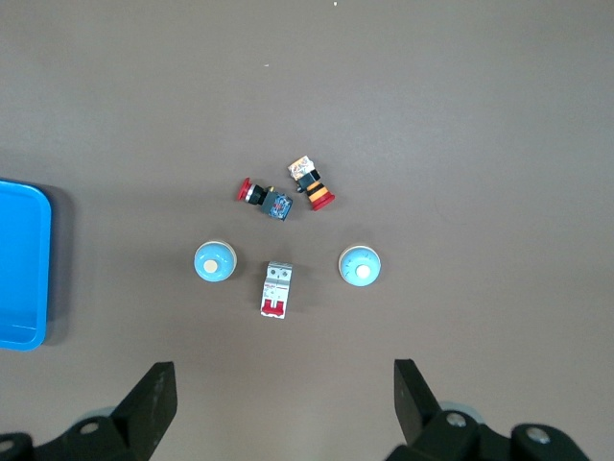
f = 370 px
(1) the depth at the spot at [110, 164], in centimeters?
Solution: 56 centimeters.
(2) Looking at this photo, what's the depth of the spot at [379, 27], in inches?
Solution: 21 inches.
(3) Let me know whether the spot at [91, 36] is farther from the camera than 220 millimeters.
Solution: Yes.
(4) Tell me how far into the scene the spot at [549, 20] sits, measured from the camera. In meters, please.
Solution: 0.52 meters.
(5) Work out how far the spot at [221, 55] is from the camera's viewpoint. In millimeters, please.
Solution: 531 millimeters.
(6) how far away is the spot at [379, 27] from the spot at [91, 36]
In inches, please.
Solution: 16 inches.
